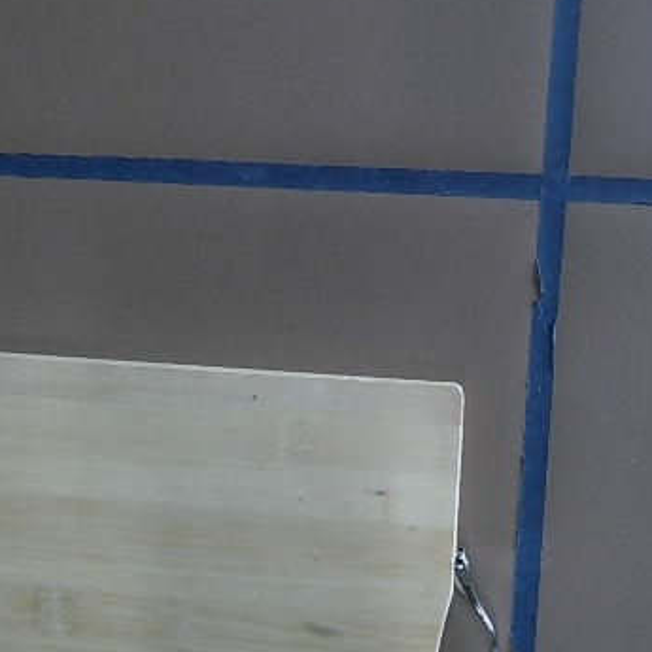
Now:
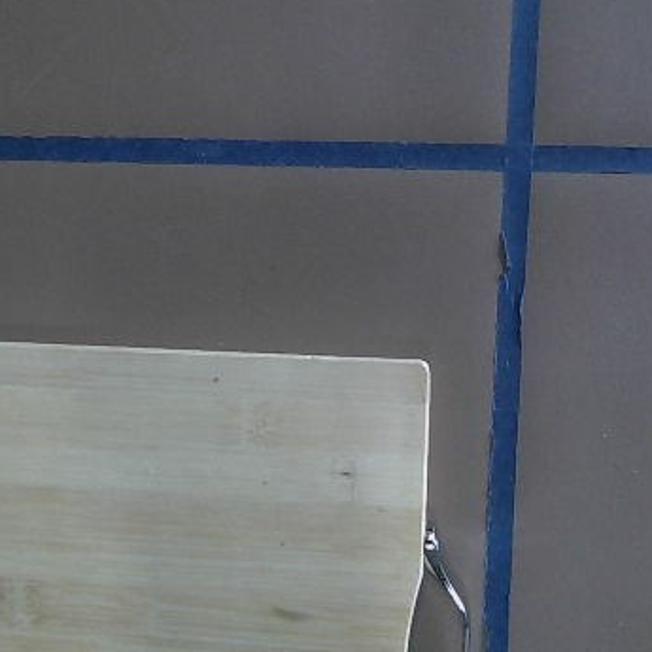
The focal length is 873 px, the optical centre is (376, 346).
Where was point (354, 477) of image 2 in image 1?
[387, 496]
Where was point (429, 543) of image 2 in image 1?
[460, 563]
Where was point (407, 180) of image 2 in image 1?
[444, 207]
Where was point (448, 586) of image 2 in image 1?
[477, 606]
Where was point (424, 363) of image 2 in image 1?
[458, 386]
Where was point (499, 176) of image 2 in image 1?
[535, 205]
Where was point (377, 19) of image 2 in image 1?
[418, 50]
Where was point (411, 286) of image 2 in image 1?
[446, 310]
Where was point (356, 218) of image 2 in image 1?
[394, 242]
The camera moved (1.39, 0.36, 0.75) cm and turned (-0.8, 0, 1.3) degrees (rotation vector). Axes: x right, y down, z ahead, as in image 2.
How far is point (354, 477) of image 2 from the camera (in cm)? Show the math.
Match in image 1: (387, 496)
Lens distortion: small
Corrected for the turn = (387, 496) rotated by (0.8, 0, -1.3) degrees = (390, 483)
Shift in x = 390 - 354 = 36 px
Pixels from centre = 390 - 376 = 14 px
Depth = (focal length × move right - pixels from centre × move ahead) / shift = (873 × 1.39 - 14 × 0.75) / 36 = (1213.47 - 10.5) / 36 = 1202.97 / 36 = 33.4 cm
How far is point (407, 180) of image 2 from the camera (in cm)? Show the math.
Match in image 1: (444, 207)
Lens distortion: small
Corrected for the turn = (444, 207) rotated by (0.8, 0, -1.3) degrees = (441, 193)
Shift in x = 441 - 407 = 34 px
Pixels from centre = 441 - 376 = 65 px
Depth = (focal length × move right - pixels from centre × move ahead) / shift = (873 × 1.39 - 65 × 0.75) / 34 = (1213.47 - 48.75) / 34 = 1164.72 / 34 = 34.3 cm
